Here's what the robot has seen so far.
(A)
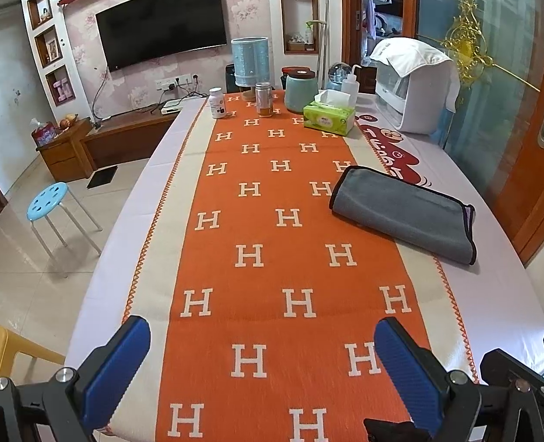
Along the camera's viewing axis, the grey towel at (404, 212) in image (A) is 48cm out.
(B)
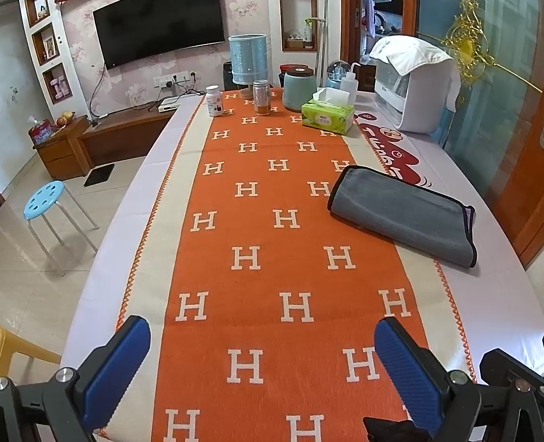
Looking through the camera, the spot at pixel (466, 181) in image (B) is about 58cm away.
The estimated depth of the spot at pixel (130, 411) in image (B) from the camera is 25cm.
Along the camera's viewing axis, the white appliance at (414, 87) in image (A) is 63cm out.
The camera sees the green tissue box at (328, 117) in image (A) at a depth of 70cm.
